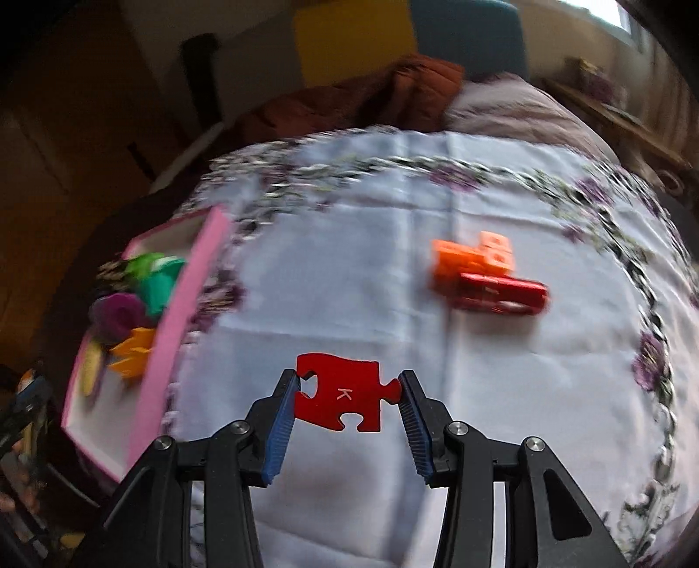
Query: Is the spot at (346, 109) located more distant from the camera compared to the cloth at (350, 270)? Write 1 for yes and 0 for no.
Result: 1
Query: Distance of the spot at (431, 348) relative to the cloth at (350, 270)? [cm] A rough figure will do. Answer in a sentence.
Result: The vector from the cloth at (350, 270) to the spot at (431, 348) has a length of 9 cm.
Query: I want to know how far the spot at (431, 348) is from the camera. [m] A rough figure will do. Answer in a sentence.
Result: The camera is separated from the spot at (431, 348) by 0.17 m.
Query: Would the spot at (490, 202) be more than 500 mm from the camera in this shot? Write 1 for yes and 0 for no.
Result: 0
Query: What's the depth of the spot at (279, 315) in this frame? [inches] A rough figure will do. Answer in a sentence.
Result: The camera is separated from the spot at (279, 315) by 8 in.
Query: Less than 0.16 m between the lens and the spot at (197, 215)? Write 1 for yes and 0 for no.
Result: 0
